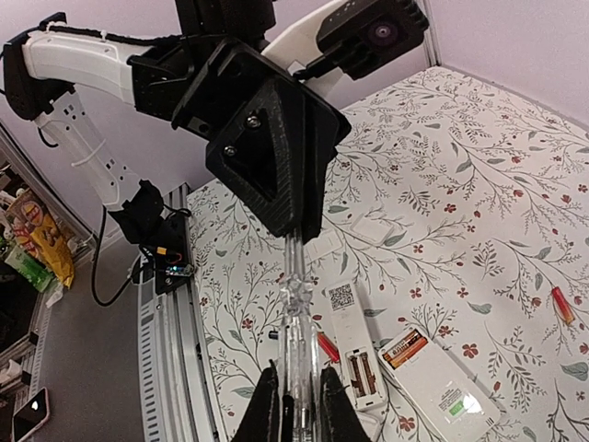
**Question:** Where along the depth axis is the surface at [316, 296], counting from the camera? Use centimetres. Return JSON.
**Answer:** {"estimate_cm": 38}

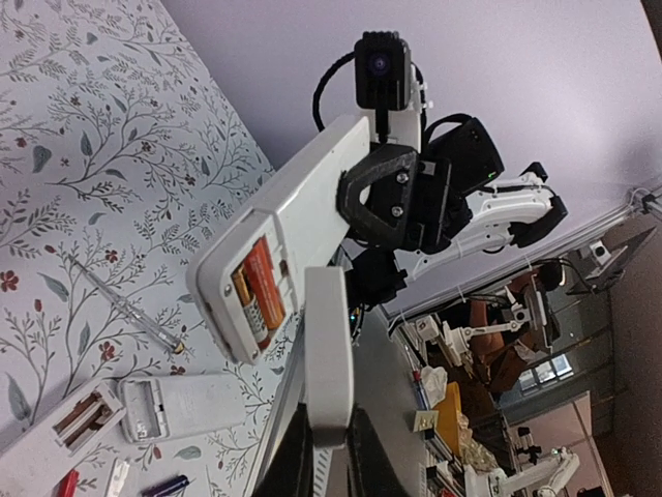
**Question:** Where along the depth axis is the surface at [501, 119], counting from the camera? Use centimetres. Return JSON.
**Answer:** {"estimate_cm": 62}

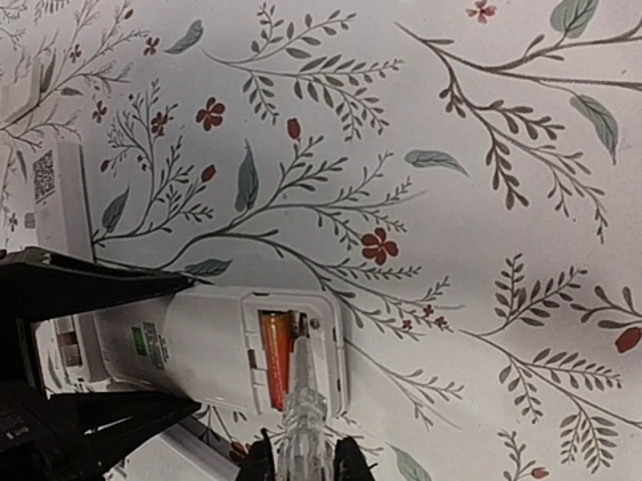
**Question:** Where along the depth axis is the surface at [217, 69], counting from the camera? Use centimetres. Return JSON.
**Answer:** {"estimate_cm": 21}

